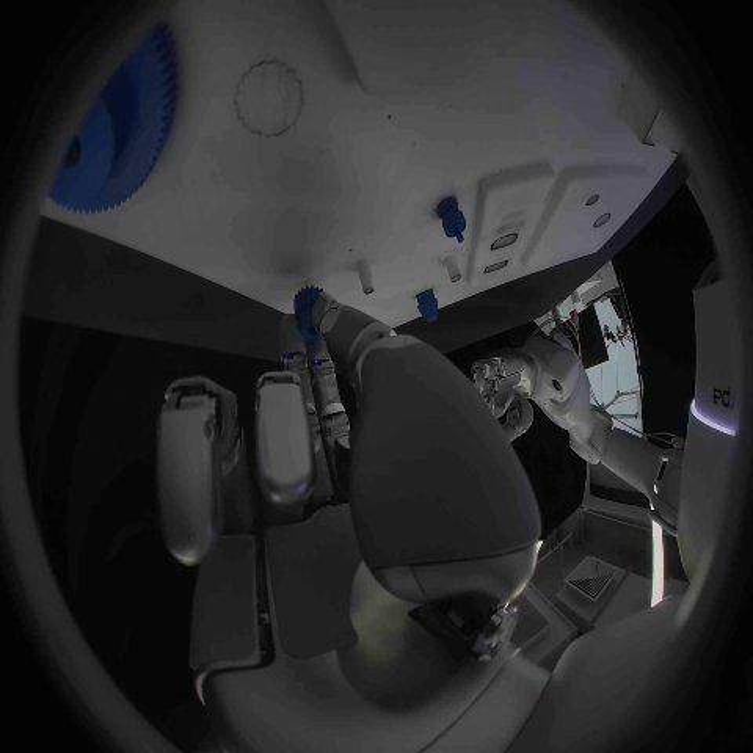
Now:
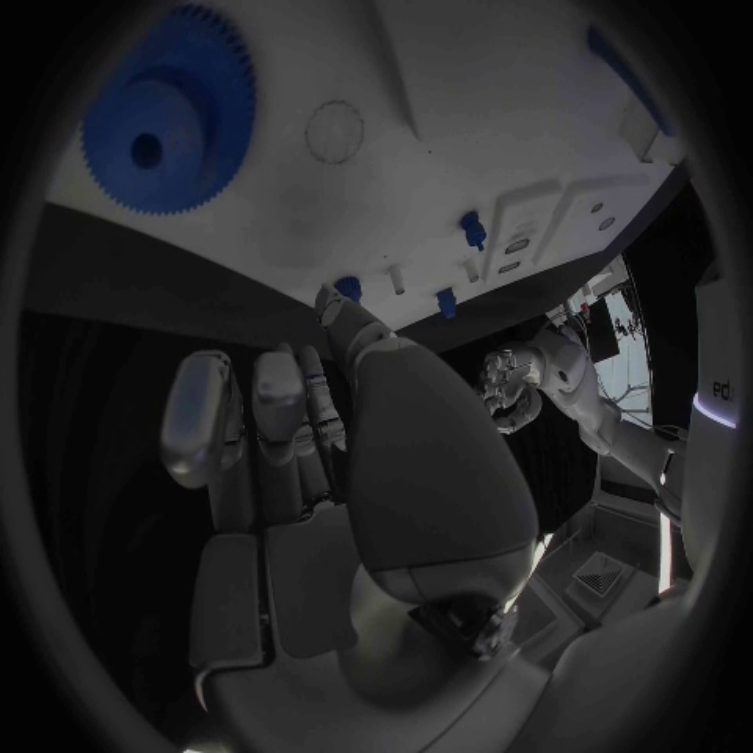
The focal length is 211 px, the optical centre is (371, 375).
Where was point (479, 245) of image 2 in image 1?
[458, 236]
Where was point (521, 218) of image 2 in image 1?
[508, 207]
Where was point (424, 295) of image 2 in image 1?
[401, 297]
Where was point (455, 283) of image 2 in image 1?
[436, 283]
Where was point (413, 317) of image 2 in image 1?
[394, 321]
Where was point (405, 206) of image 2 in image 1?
[367, 187]
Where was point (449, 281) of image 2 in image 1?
[429, 281]
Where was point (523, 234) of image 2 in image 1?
[510, 227]
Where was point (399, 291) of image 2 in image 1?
[367, 289]
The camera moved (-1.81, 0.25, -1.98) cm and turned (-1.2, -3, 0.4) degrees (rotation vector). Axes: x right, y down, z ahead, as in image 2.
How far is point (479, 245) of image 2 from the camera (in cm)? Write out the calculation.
Match in image 1: (458, 236)
Lens distortion: too large to triangulate
Depth ~ 12.7 cm
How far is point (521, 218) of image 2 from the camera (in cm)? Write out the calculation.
Match in image 1: (508, 207)
Lens distortion: too large to triangulate
Depth ~ 12.0 cm
